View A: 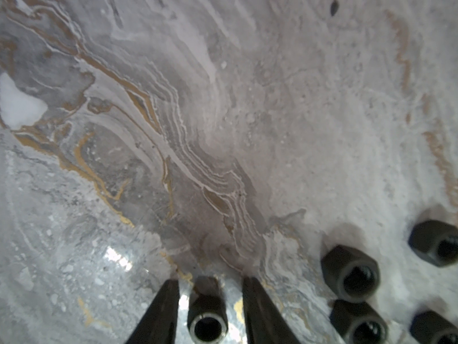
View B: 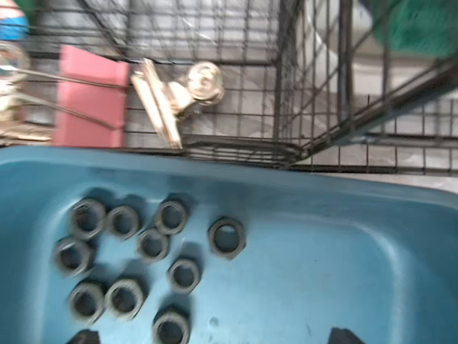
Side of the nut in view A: right.
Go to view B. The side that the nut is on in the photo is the left.
